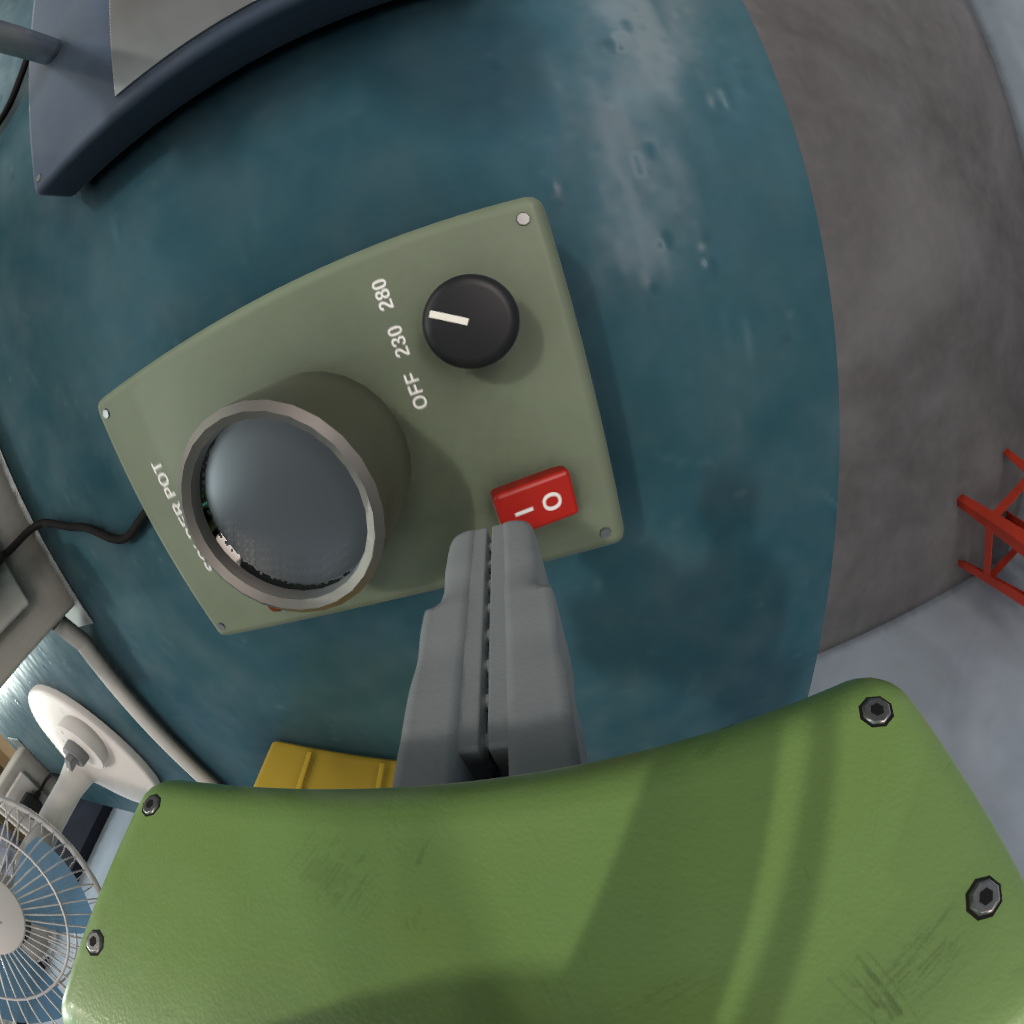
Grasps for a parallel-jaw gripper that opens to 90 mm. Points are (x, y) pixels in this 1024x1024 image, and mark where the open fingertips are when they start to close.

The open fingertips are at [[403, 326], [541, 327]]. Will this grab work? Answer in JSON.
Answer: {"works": true}

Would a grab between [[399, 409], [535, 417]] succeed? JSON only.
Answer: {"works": false, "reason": "misses"}

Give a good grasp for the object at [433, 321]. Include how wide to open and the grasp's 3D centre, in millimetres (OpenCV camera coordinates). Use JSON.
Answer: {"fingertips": [[425, 258], [519, 383]], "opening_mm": 50, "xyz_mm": [-12, -58, 133]}

